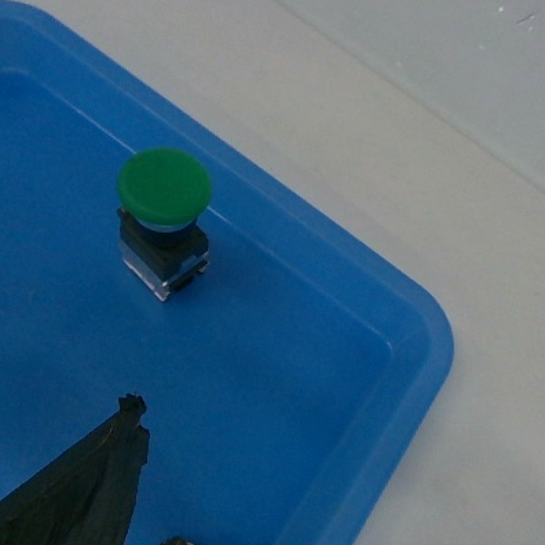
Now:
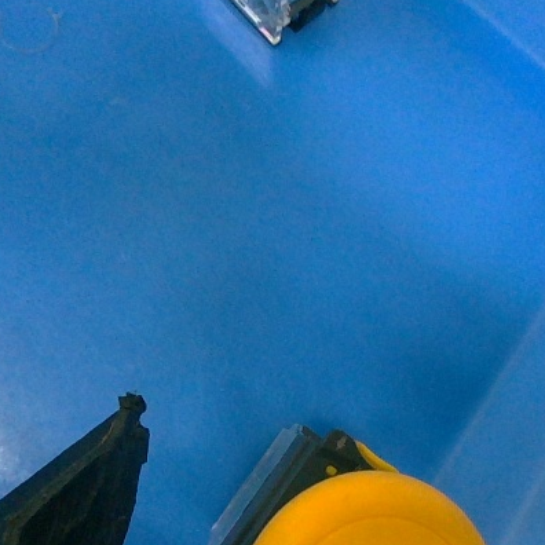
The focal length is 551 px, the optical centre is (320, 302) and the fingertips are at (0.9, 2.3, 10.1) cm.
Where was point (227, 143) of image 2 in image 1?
[132, 362]
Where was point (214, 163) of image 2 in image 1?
[123, 374]
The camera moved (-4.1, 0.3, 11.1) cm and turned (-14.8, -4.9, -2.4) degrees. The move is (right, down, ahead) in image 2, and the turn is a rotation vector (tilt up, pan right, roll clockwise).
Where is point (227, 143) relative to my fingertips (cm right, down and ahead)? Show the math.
In image 1: (132, 362)
Lens distortion: small
With the camera's turn undone = (132, 362) rotated by (14.8, 4.9, 2.4) degrees = (183, 212)
Shift in y = 212 - 143 = 69 px
Pixels from centre = 212 - 302 = -90 px
Depth = (focal length * move down - pixels from centre * move ahead) / shift = (551 * 0.3 - (-90) * 11.1) / 69 = (165.3 - (-999)) / 69 = 1164.3 / 69 = 16.9 cm
Right of the camera = (x - centre x) * depth / focal length = (227 - 320) * 16.9 / 551 = -2.9 cm
Down from the camera = (y - centre y) * depth / focal length = (143 - 302) * 16.9 / 551 = -4.9 cm
Offset = (right, down, depth) - fingertips = (-2.9, -4.9, 16.9) - (0.9, 2.3, 10.1) = (-3.8, -7.2, 6.8) cm
Would closing now pinch that exact spot? no
